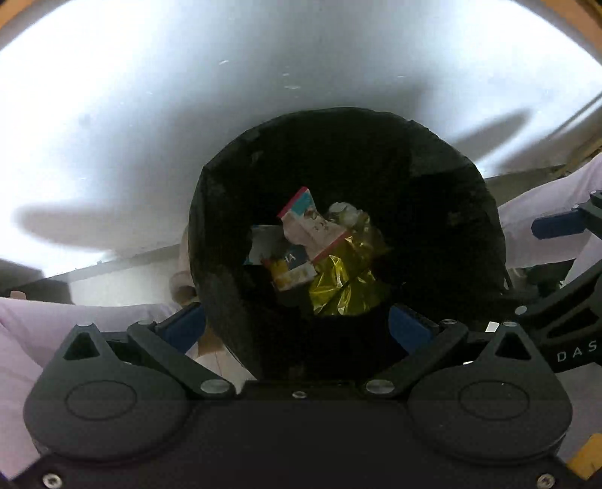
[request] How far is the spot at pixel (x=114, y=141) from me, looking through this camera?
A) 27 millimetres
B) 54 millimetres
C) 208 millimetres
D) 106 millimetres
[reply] C) 208 millimetres
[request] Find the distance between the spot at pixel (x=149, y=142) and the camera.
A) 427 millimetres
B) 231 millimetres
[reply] B) 231 millimetres
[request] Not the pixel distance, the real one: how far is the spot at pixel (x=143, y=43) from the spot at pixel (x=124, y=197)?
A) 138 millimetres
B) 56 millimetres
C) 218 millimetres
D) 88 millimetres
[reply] C) 218 millimetres
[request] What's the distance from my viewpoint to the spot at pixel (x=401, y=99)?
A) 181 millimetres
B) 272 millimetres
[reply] B) 272 millimetres
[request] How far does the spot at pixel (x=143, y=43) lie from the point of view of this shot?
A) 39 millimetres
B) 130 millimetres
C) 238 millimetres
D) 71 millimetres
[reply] B) 130 millimetres
